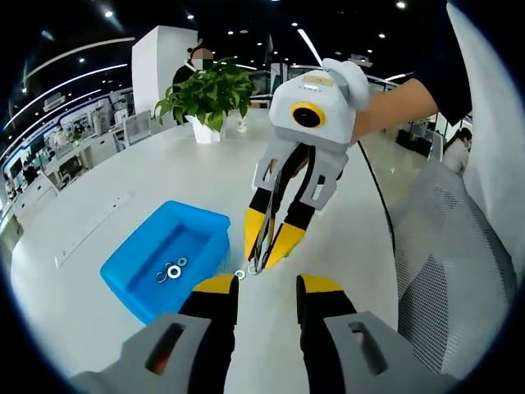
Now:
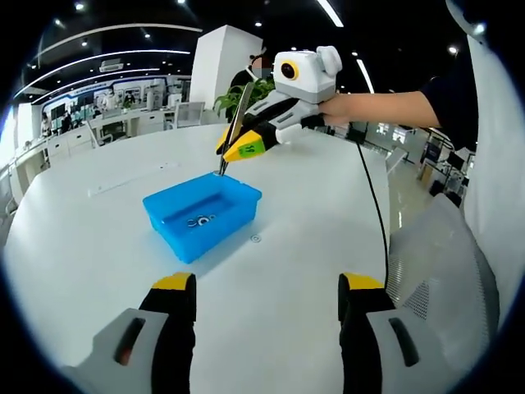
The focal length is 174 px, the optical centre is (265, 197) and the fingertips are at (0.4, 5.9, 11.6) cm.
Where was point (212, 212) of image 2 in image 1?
[180, 254]
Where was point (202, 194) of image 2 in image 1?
[162, 233]
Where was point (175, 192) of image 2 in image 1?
[132, 244]
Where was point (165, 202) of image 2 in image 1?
[124, 262]
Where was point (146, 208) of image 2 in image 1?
[105, 280]
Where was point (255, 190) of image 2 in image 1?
[221, 216]
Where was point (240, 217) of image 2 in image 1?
[214, 257]
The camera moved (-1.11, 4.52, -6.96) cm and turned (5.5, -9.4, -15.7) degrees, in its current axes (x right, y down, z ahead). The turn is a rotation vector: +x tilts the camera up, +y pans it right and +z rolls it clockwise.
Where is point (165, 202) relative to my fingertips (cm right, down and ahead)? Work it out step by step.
Match in image 1: (124, 262)
Lens distortion: too large to triangulate
Depth: about 25.7 cm
Right of the camera: about -16.9 cm
Down from the camera: about 0.8 cm
From the fingertips = (right, down, depth) - fingertips = (-16.9, 0.8, 25.7) - (0.4, 5.9, 11.6) = (-17.3, -5.1, 14.1) cm
Would closing now pinch that exact spot? no
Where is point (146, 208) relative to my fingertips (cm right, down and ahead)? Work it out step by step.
Match in image 1: (105, 280)
Lens distortion: too large to triangulate
Depth: about 20.6 cm
Right of the camera: about -17.2 cm
Down from the camera: about 1.5 cm
From the fingertips = (right, down, depth) - fingertips = (-17.2, 1.5, 20.6) - (0.4, 5.9, 11.6) = (-17.6, -4.4, 9.0) cm
Would closing now pinch that exact spot? no
